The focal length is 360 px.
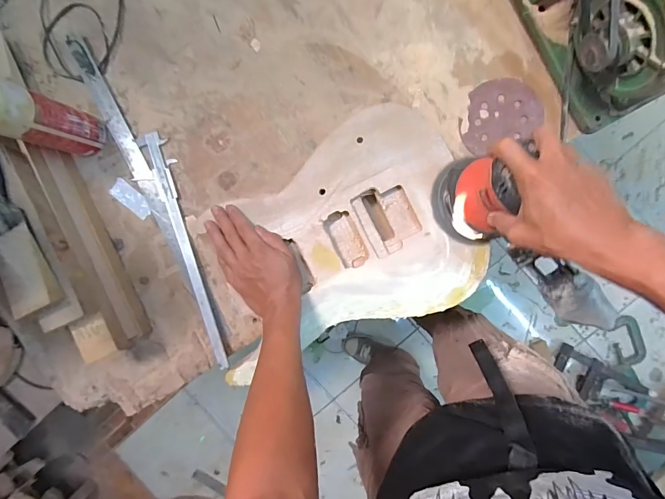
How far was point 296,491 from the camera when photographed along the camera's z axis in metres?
0.309

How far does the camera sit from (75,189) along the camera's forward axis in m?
0.576

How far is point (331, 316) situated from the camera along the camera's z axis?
54.1 cm

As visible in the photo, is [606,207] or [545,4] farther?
[545,4]

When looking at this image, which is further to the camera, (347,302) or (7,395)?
(7,395)

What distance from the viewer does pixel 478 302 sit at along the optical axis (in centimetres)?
131.2

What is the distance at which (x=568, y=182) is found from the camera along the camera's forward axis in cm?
34.3

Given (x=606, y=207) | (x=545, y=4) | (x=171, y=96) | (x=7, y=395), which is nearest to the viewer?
(x=606, y=207)

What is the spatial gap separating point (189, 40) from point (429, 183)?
431mm

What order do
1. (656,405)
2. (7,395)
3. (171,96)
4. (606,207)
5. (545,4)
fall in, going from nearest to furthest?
1. (606,207)
2. (545,4)
3. (171,96)
4. (7,395)
5. (656,405)

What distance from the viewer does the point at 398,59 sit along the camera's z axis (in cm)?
54.5

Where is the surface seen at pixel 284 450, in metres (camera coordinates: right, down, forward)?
(-0.044, 0.184, 0.334)

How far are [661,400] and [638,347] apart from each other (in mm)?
182

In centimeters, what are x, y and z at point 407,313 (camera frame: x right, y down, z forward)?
(11.0, 9.3, 53.2)

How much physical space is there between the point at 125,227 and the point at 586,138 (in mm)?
1313

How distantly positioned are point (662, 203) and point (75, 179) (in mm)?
1623

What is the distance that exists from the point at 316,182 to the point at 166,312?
13.06 inches

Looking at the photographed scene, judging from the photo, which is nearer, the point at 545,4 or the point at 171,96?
the point at 545,4

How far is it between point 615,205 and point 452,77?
12.35 inches

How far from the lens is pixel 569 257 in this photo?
339 mm

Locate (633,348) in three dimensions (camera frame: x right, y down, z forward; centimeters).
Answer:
(101.6, 33.5, 123.1)

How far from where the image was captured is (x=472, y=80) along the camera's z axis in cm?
54.0

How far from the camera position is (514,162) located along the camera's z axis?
0.360 meters
